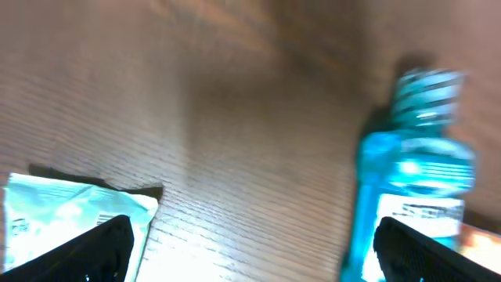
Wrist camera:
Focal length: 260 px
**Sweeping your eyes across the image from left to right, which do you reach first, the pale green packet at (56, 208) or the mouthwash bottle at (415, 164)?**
The pale green packet.

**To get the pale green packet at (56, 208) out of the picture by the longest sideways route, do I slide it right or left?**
Right.

